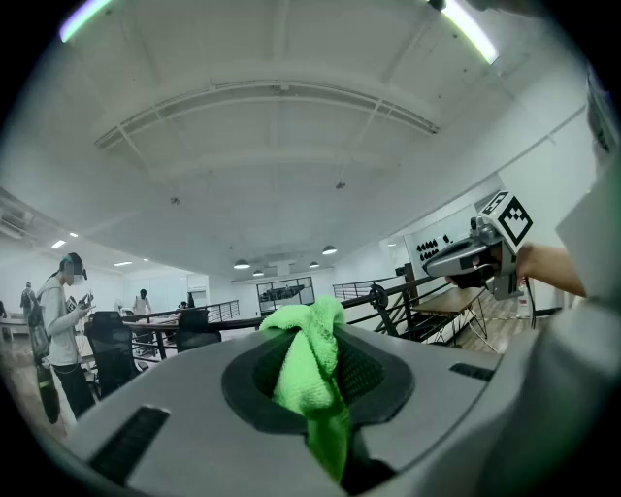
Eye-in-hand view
the depth at pixel <300, 238>?
(a) 3.73 m (b) 5.33 m
b
Which is nearer to us in this shot, pixel <434, 310> or pixel <250, 238>?
(a) pixel <250, 238> (b) pixel <434, 310>
b
Determine whether pixel <365, 203> is located at a distance greater than 9.8 m from the camera.
(a) No (b) Yes
a
So which is further, pixel <295, 208> or pixel <284, 292>?
(a) pixel <284, 292> (b) pixel <295, 208>
a
Tell me the distance from the viewpoint to pixel <287, 210>.
(a) 2.34 m (b) 3.87 m
b
